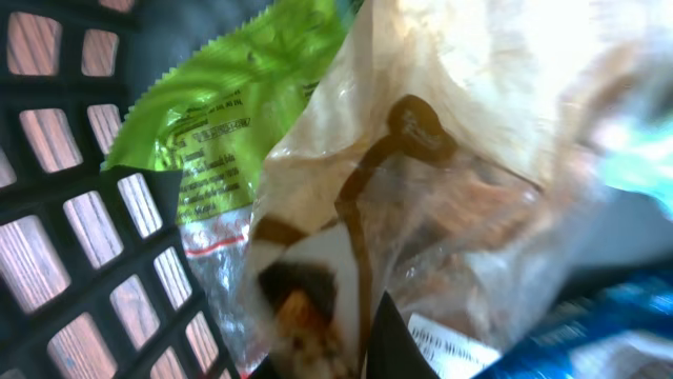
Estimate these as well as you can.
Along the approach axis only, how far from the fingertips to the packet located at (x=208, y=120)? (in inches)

1.9 inches.

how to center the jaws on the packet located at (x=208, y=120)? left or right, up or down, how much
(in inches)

Left: 1.8 inches, up: 1.6 inches.

